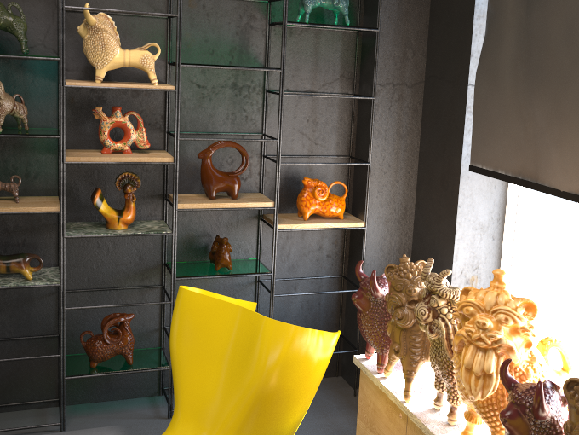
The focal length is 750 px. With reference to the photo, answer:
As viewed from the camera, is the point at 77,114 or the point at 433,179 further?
the point at 433,179

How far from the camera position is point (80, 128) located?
3.63 m

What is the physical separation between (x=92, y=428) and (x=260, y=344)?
1.45 m

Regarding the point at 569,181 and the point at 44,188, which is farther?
the point at 44,188

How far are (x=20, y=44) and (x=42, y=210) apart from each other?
72cm

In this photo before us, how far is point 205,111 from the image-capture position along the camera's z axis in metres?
3.79

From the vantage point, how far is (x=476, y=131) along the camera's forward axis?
3.47 m

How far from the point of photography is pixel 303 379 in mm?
2699

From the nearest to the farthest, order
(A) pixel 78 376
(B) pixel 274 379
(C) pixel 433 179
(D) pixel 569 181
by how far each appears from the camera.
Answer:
(B) pixel 274 379 → (D) pixel 569 181 → (A) pixel 78 376 → (C) pixel 433 179

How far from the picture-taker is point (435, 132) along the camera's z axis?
3.84m

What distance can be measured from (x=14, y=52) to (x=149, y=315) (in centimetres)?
143

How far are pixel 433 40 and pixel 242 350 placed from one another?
1994 mm

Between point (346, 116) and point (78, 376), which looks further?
point (346, 116)

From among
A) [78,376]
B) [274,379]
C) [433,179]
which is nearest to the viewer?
[274,379]

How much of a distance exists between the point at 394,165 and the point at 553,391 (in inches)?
80.5

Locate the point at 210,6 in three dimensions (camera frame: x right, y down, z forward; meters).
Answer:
(-0.39, -1.04, 3.69)

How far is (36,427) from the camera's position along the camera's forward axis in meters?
3.59

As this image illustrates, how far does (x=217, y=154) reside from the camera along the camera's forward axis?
3.86 meters

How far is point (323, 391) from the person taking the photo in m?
4.16

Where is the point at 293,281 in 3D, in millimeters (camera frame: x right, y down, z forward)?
(23, 350, 4145)

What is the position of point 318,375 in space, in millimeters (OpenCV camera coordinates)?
(109, 580, 2795)

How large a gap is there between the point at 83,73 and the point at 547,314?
2.98m

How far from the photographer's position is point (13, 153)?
356 cm
